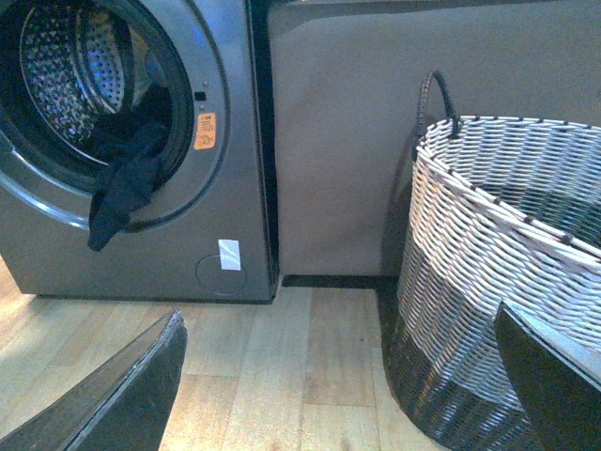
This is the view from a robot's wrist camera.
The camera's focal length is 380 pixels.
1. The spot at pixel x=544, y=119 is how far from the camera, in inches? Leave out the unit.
22.7
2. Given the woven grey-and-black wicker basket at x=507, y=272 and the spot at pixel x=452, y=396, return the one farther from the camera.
spot at pixel x=452, y=396
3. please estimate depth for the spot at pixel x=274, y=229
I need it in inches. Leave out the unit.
31.6
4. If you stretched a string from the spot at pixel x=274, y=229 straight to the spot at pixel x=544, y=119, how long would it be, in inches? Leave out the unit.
20.4
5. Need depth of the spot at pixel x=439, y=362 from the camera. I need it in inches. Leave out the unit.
20.2
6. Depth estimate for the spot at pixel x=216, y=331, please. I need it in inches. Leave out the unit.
31.1
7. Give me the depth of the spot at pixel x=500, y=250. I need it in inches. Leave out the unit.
15.0
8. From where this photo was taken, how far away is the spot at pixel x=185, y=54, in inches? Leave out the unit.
23.2
